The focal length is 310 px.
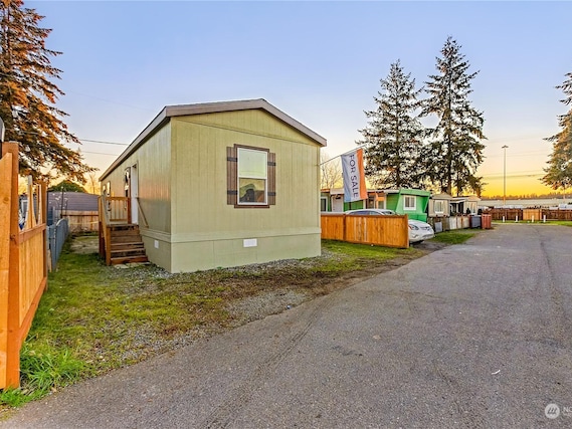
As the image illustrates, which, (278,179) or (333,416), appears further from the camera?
(278,179)

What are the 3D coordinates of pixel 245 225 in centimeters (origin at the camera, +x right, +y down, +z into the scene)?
(-99, 27, 770)

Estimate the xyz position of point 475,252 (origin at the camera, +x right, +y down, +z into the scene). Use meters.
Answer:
(6.38, 1.28, 10.08)

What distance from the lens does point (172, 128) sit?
21.9 feet

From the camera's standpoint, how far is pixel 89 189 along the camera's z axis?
37.5m

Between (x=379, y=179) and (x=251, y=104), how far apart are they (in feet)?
77.8

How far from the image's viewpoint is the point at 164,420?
2.02 metres

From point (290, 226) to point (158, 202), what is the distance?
11.2 feet

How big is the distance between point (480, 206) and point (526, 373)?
5107 cm

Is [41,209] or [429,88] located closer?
[41,209]

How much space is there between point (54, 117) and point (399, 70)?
1059 inches

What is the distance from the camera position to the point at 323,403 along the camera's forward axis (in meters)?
2.16

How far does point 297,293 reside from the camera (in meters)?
5.21

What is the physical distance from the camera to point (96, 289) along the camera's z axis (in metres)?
5.48

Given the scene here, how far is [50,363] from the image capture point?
2.71 metres

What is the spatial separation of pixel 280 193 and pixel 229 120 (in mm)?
2264

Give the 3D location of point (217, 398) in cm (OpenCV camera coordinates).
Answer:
(-49, 134, 226)

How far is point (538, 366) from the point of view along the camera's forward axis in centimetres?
261

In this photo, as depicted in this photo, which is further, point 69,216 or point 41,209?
point 69,216

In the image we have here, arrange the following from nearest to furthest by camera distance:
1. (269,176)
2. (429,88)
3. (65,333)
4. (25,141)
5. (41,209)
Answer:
1. (65,333)
2. (41,209)
3. (269,176)
4. (25,141)
5. (429,88)

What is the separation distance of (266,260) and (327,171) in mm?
31347

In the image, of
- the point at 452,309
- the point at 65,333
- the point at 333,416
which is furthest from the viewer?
the point at 452,309

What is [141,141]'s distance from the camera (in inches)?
342
